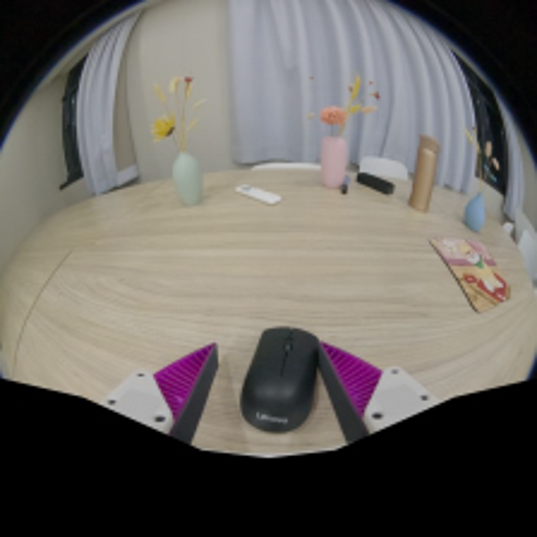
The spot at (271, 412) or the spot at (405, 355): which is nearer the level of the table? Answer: the spot at (405, 355)
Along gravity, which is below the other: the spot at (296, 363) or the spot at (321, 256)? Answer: the spot at (321, 256)
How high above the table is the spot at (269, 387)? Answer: 3.3cm
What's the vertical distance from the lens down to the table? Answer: 19.6cm
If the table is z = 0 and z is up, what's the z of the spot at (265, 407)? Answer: 3.1cm
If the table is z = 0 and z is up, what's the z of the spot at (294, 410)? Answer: 2.9cm
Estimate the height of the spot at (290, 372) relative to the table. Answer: 3.2cm
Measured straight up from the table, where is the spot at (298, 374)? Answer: 3.1cm
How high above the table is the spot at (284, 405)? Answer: 3.2cm
